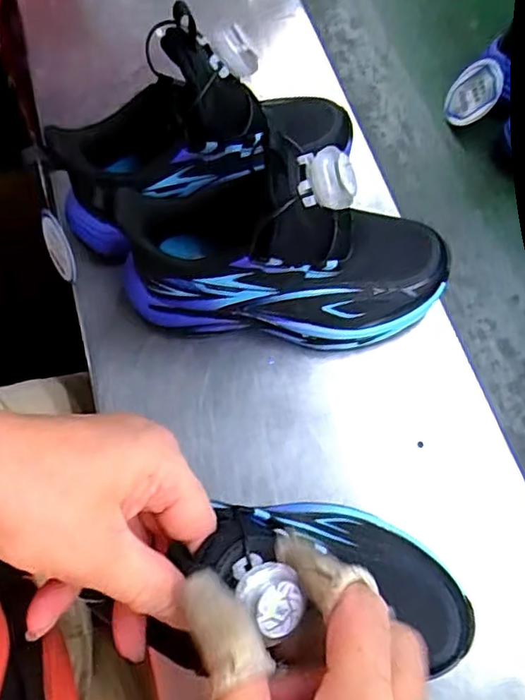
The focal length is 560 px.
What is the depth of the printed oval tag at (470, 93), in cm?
45.1
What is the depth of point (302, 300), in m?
0.30
